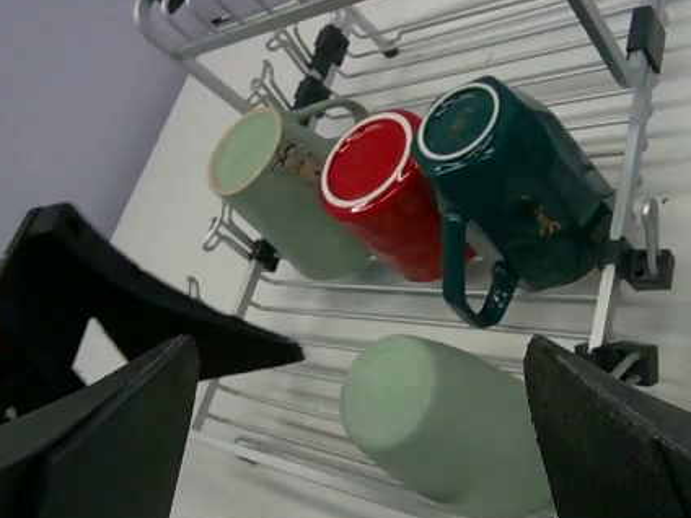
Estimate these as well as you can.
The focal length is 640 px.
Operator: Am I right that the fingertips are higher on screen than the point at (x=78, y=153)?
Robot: No.
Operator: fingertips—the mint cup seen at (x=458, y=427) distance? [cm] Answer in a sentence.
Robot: It measures 13.7 cm.
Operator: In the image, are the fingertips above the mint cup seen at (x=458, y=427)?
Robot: Yes.
